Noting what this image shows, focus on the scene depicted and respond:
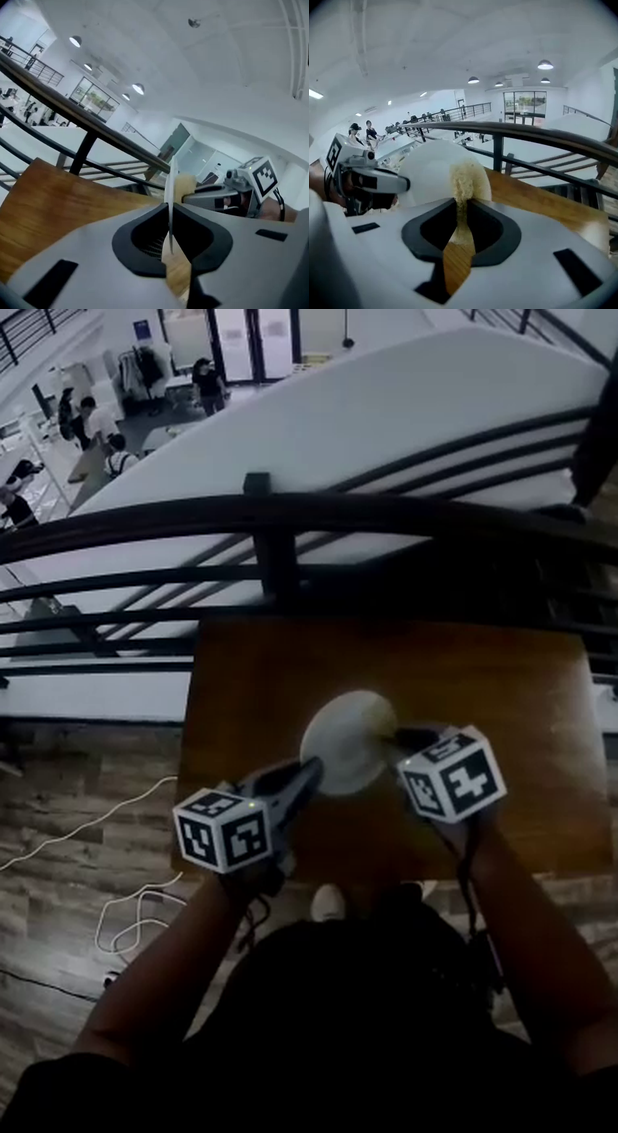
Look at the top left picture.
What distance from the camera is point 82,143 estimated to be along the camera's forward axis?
0.48 m

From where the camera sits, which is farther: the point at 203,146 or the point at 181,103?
the point at 203,146

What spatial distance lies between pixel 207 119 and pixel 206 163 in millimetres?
2166

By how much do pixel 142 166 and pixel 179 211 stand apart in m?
2.47

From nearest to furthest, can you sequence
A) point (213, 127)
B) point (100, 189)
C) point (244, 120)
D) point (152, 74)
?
point (100, 189) → point (244, 120) → point (213, 127) → point (152, 74)

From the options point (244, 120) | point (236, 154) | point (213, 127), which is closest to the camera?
point (244, 120)

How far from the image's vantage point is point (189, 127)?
156.60 inches

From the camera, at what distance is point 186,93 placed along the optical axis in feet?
9.75

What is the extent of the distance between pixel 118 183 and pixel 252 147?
14.094 feet

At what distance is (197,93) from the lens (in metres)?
2.57

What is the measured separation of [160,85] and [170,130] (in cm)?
242.5

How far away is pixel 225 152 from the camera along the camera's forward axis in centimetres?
304.9

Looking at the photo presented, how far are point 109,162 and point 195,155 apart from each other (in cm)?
341.0

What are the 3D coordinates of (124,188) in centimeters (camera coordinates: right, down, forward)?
(-75.9, 83.8, 235.3)

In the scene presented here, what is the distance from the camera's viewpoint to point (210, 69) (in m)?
1.94

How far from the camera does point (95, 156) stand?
1887 millimetres

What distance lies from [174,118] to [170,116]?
140 millimetres

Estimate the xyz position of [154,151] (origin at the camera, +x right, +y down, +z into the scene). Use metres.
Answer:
(-0.011, -0.077, 2.598)

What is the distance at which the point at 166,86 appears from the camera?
3.92 metres

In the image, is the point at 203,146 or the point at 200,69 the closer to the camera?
the point at 200,69

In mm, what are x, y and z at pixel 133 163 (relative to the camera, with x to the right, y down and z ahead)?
(-510, 210, 2365)

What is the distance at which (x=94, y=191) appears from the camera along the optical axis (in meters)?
0.44

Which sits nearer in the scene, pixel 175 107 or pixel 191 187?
pixel 191 187
